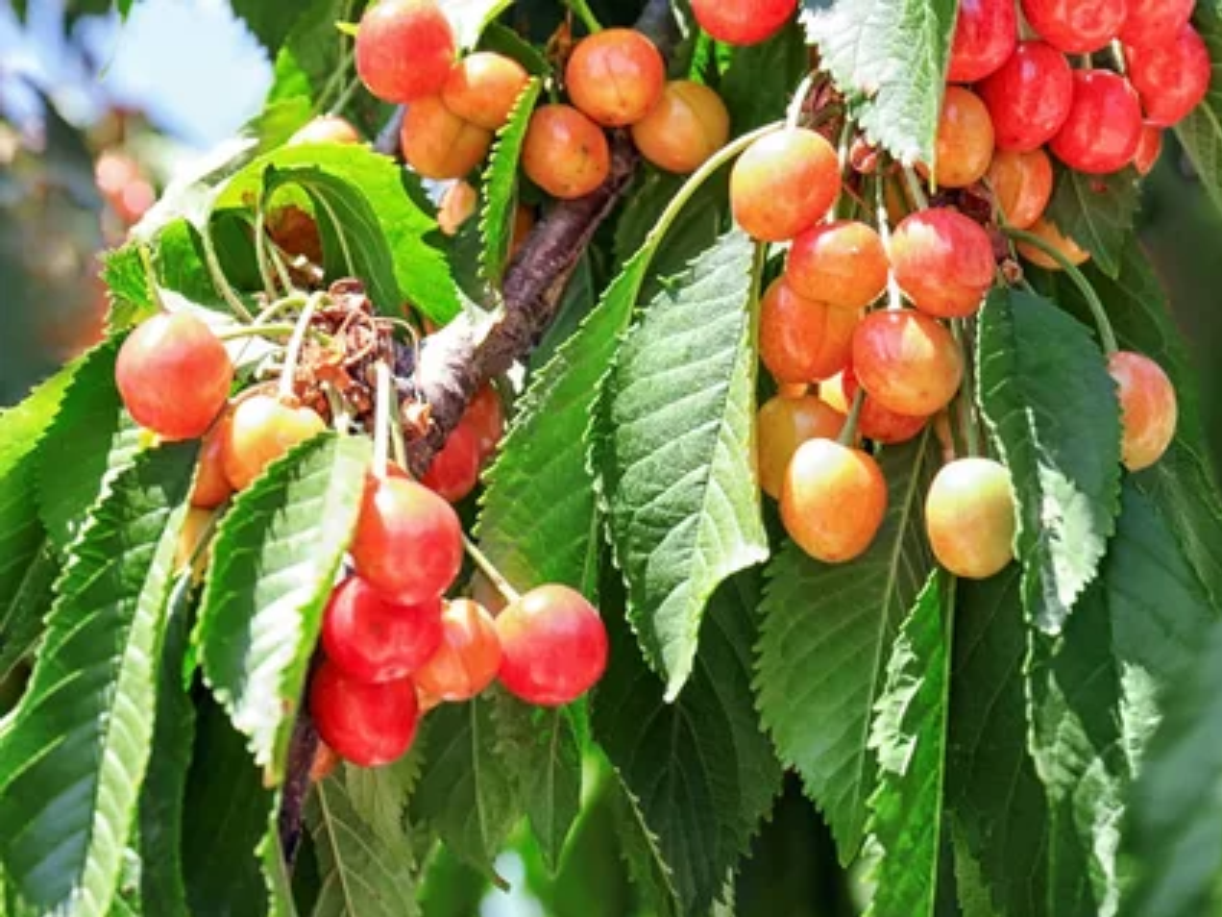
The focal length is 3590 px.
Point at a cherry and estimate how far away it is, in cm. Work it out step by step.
Location: (174, 376)
Edge pixels: (162, 312), (185, 439)
Apparent span = √((185 - 162)² + (439 - 312)²) = 129 px
True span ≈ 2.1 cm
Distance from the camera = focal length × true span / apparent span = 3590 × 2.1 / 129 = 58.4 cm
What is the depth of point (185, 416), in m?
0.587
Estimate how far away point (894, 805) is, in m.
0.572
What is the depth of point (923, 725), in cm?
58.1
